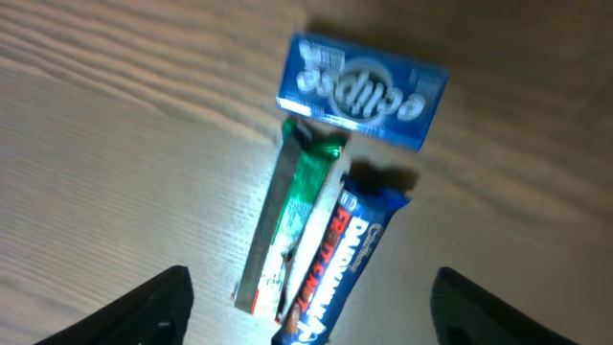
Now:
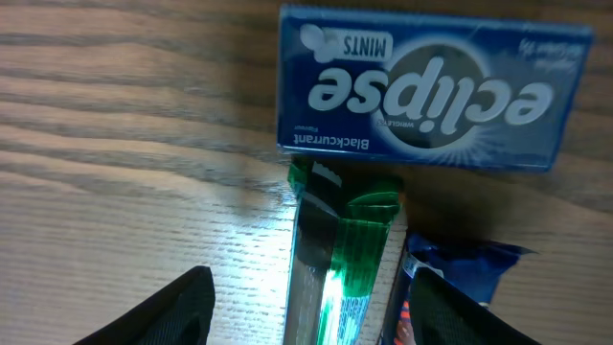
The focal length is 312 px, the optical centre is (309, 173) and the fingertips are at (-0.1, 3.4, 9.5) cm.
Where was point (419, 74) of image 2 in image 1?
[355, 78]
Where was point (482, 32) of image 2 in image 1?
[392, 61]
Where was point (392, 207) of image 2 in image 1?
[335, 155]
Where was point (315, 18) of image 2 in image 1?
[309, 37]
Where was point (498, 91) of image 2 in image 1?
[396, 95]
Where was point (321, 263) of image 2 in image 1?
[287, 178]
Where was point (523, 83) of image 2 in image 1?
[410, 93]
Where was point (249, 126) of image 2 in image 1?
[265, 92]
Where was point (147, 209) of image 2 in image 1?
[195, 131]
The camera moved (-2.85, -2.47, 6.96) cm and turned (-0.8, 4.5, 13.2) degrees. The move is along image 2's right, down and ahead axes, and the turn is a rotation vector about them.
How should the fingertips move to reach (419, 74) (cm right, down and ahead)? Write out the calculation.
Match in image 1: (355, 78)
Lens distortion: small
With the camera's turn undone = (355, 78) rotated by (0.8, -4.5, -13.2) degrees = (307, 69)
Parallax in x = 307 − 419 = -112 px
Pixels from centre = 307 − 309 = -2 px
Depth = (focal length × move right − pixels from centre × move ahead) ÷ parallax = (312 × (-2.85) − (-2) × 6.96) ÷ (-112) = (-889.2 − (-13.92)) ÷ (-112) = -875.28 ÷ (-112) = 7.8 cm
Right of the camera = (x − centre x) × depth ÷ focal length = (419 − 309) × 7.8 ÷ 312 = 2.8 cm
Down from the camera = (y − centre y) × depth ÷ focal length = (74 − 173) × 7.8 ÷ 312 = -2.5 cm
From the fingertips = (right, down, depth) − fingertips = (2.8, -2.5, 7.8) − (-0.1, 3.4, 9.5) = (2.9, -5.9, -1.7) cm
Is that point where the fingertips would close? no
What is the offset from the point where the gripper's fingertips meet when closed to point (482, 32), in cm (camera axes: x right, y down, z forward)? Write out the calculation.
Match in image 1: (392, 61)
Lens distortion: small
With the camera's turn undone = (392, 61) rotated by (0.8, -4.5, -13.2) degrees = (339, 45)
Parallax in x = 339 − 482 = -143 px
Pixels from centre = 339 − 309 = 30 px
Depth = (focal length × move right − pixels from centre × move ahead) ÷ parallax = (312 × (-2.85) − 30 × 6.96) ÷ (-143) = (-889.2 − 208.8) ÷ (-143) = -1098 ÷ (-143) = 7.7 cm
Right of the camera = (x − centre x) × depth ÷ focal length = (482 − 309) × 7.7 ÷ 312 = 4.3 cm
Down from the camera = (y − centre y) × depth ÷ focal length = (32 − 173) × 7.7 ÷ 312 = -3.5 cm
From the fingertips = (right, down, depth) − fingertips = (4.3, -3.5, 7.7) − (-0.1, 3.4, 9.5) = (4.4, -6.9, -1.8) cm
Is that point where the fingertips would close? no
